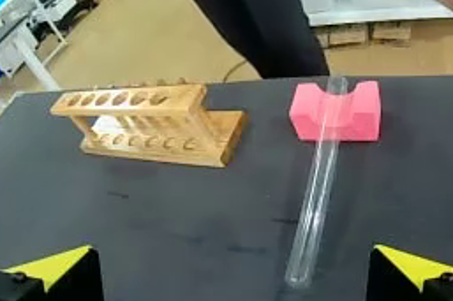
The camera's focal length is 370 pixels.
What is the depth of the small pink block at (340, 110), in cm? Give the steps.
Actual size ~ 8.2 cm
Endpoints: (291, 110), (379, 110)
Apparent size = 379 - 291 = 88 px
Depth = focal length * actual size / apparent size = 370 * 8.2 / 88 = 34.5 cm
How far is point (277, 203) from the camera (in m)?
0.328
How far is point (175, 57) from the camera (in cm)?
220.8
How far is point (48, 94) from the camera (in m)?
0.702
